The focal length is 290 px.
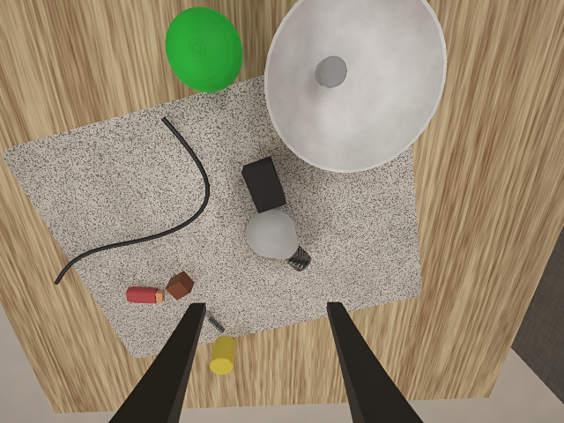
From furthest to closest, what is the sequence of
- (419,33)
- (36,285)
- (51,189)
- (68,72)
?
1. (36,285)
2. (51,189)
3. (68,72)
4. (419,33)

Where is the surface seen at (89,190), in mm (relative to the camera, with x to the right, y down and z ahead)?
(-227, -25, 337)

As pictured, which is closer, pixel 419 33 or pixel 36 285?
pixel 419 33

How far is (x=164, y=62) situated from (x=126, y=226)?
0.647ft

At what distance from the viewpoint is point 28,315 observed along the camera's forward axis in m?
0.406

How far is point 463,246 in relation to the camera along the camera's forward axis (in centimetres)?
39.4

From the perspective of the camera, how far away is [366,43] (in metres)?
0.287

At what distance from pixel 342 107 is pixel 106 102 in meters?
0.249

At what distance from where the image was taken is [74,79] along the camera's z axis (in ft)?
0.956

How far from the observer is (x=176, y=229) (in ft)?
1.170

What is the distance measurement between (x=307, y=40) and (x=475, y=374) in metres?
0.581

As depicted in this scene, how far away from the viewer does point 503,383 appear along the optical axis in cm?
168.0

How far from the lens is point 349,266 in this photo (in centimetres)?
39.7

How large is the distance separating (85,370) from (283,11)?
0.569 meters

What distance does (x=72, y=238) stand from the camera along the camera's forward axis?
0.360 meters

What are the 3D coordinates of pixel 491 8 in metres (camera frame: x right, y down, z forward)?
(0.203, -0.198, 0.285)
